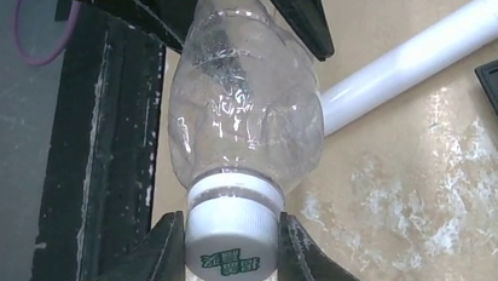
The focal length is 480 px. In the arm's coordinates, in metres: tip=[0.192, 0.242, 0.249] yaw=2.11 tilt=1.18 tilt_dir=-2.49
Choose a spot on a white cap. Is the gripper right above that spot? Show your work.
White cap: pixel (232, 234)
Going straight down, the gripper lands at: (233, 225)
Offset right in the picture ≈ 0.004 m
Offset up in the picture ≈ -0.006 m
Picture right, in the arm's axes = (cos(yaw), sin(yaw)) = (cos(2.11), sin(2.11)) = (-0.513, 0.858)
Picture up, in the arm's axes = (-sin(yaw), cos(yaw)) = (-0.858, -0.513)
Move = offset right × picture right + offset up × picture up = 0.004 × (-0.513, 0.858) + (-0.006) × (-0.858, -0.513) = (0.003, 0.007) m
New position = tip + move = (0.192, 0.242) + (0.003, 0.007) = (0.195, 0.249) m
Length of the move = √(0.003² + 0.007²) = 0.008 m
Lined up (within 0.02 m)? 0.008 < 0.02, so yes
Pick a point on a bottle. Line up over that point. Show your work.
Bottle: pixel (245, 109)
Going straight down, the gripper lands at: (233, 225)
Offset right in the picture ≈ 0.004 m
Offset up in the picture ≈ 0.038 m
Picture right, in the arm's axes = (cos(yaw), sin(yaw)) = (cos(2.11), sin(2.11)) = (-0.513, 0.858)
Picture up, in the arm's axes = (-sin(yaw), cos(yaw)) = (-0.858, -0.513)
Move = offset right × picture right + offset up × picture up = 0.004 × (-0.513, 0.858) + 0.038 × (-0.858, -0.513) = (-0.035, -0.016) m
New position = tip + move = (0.192, 0.242) + (-0.035, -0.016) = (0.157, 0.226) m
Length of the move = √((-0.035)² + (-0.016)²) = 0.038 m
Already lined up (within 0.02 m)? 0.038 ≥ 0.02, so no
